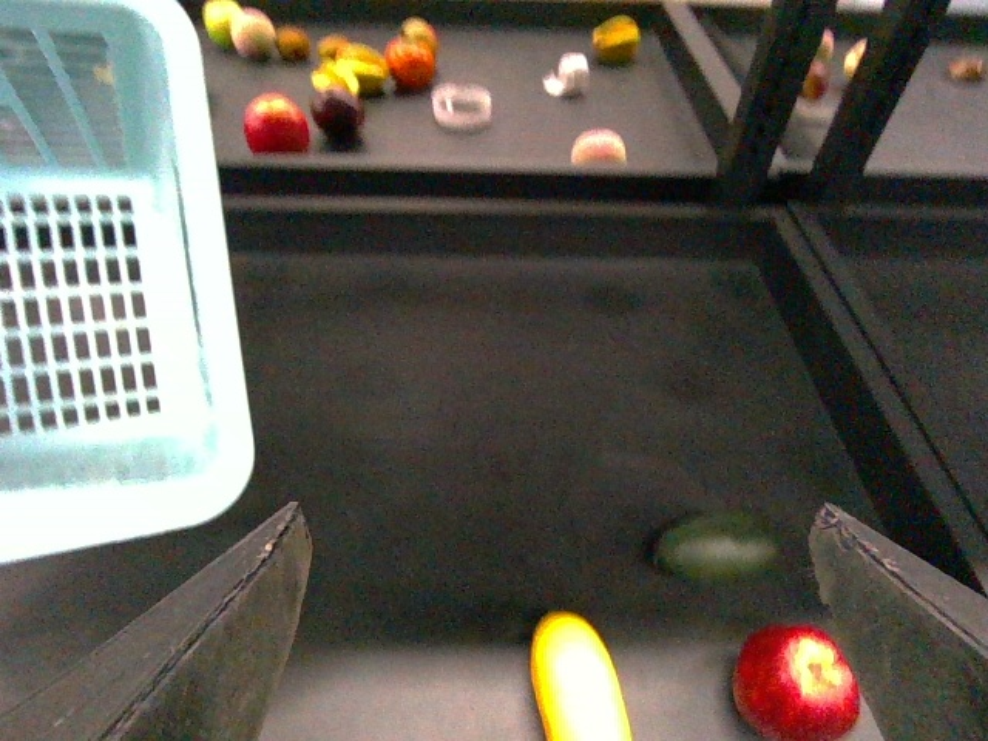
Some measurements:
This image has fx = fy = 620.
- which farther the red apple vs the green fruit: The green fruit.
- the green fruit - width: 0.054 meters.
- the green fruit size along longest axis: 0.096 meters.
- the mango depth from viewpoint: 0.399 meters.
